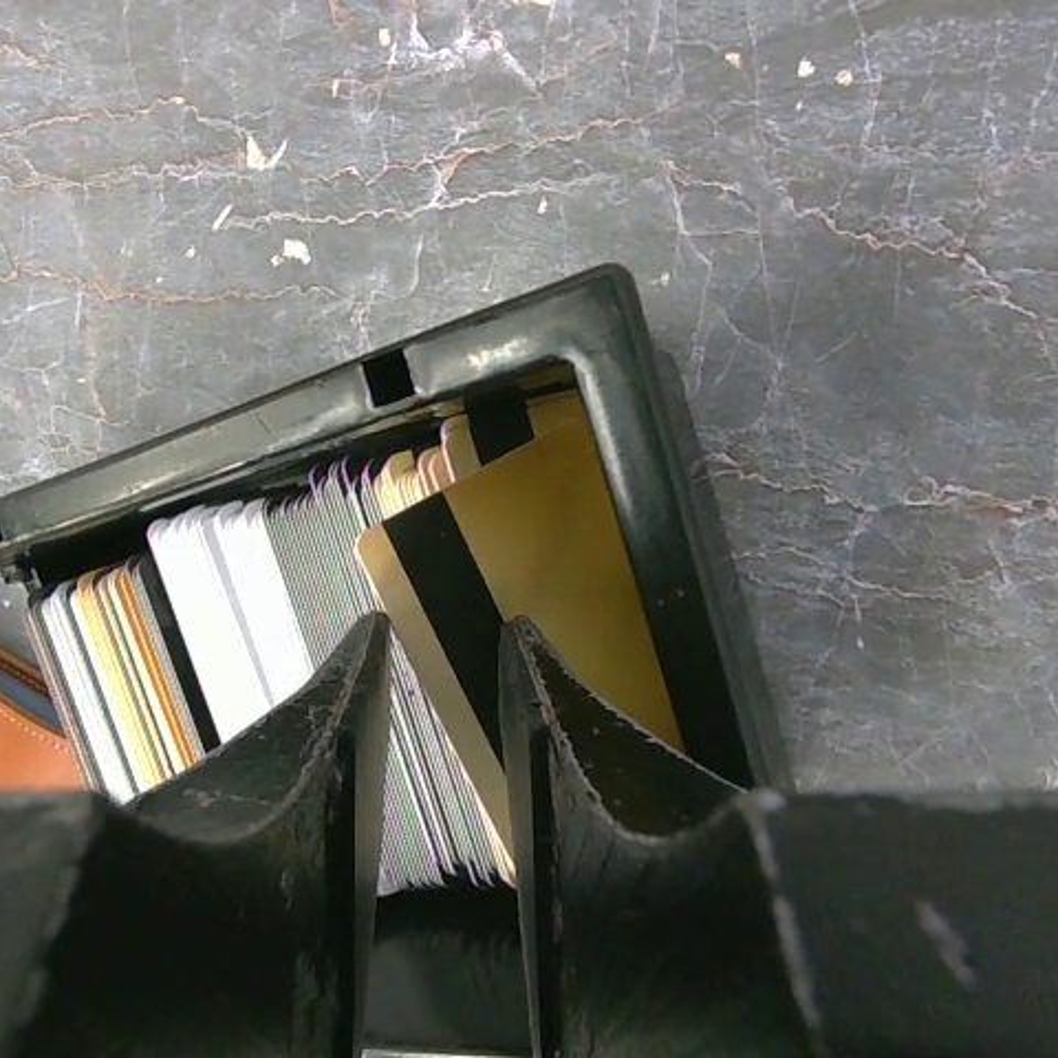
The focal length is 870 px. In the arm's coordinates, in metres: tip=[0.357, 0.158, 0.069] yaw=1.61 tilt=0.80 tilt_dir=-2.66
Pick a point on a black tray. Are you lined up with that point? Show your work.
Black tray: pixel (283, 424)
Where the gripper would land if lowered straight down: (442, 634)
Offset right in the picture ≈ -0.016 m
Offset up in the picture ≈ 0.038 m
Picture right, in the arm's axes = (cos(yaw), sin(yaw)) = (cos(1.61), sin(1.61)) = (-0.039, 0.999)
Picture up, in the arm's axes = (-sin(yaw), cos(yaw)) = (-0.999, -0.039)
Move = offset right × picture right + offset up × picture up = -0.016 × (-0.039, 0.999) + 0.038 × (-0.999, -0.039) = (-0.037, -0.017) m
Goal = tip + move = (0.357, 0.158) + (-0.037, -0.017) = (0.320, 0.141) m
Length of the move = √((-0.037)² + (-0.017)²) = 0.041 m
Lined up (within 0.02 m)? 0.041 ≥ 0.02, so no
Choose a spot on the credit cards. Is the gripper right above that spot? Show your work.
Credit cards: pixel (241, 594)
Where the gripper would land if lowered straight down: (442, 634)
Offset right in the picture ≈ -0.050 m
Offset up in the picture ≈ 0.000 m
Picture right, in the arm's axes = (cos(yaw), sin(yaw)) = (cos(1.61), sin(1.61)) = (-0.039, 0.999)
Picture up, in the arm's axes = (-sin(yaw), cos(yaw)) = (-0.999, -0.039)
Move = offset right × picture right + offset up × picture up = -0.050 × (-0.039, 0.999) + 0.000 × (-0.999, -0.039) = (0.002, -0.050) m
Goal = tip + move = (0.357, 0.158) + (0.002, -0.050) = (0.359, 0.108) m
Length of the move = √(0.002² + (-0.050)²) = 0.050 m
Lined up (within 0.02 m)? 0.050 ≥ 0.02, so no
